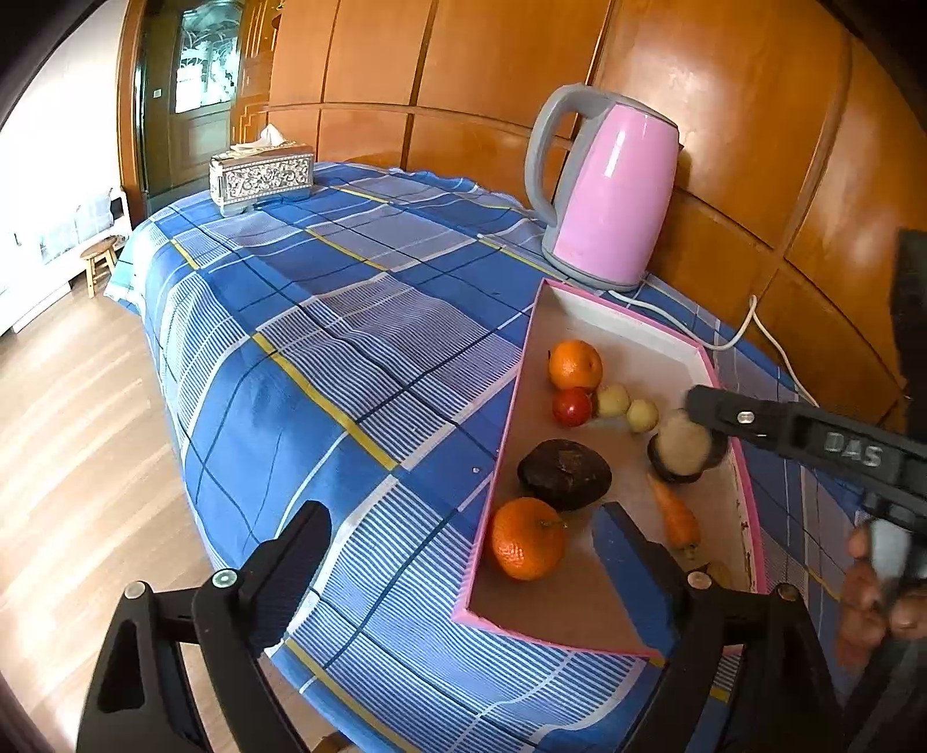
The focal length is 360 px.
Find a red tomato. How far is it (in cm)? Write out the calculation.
Location: (572, 407)
Edge pixels: (570, 388), (575, 427)
Size in pixels = sqrt((575 - 570)**2 + (427 - 388)**2) = 39 px
Actual size ~ 2.5 cm
Depth = focal length * actual size / size in pixels = 360 * 2.5 / 39 = 23.1 cm
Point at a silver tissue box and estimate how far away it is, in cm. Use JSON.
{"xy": [261, 177], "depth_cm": 40.5}
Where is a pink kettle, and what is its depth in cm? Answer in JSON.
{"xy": [609, 192], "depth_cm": 32.1}
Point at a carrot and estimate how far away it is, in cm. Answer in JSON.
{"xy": [675, 519], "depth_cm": 18.0}
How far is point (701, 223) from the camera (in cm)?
41.0
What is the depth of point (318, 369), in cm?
22.8
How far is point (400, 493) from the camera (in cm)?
18.3
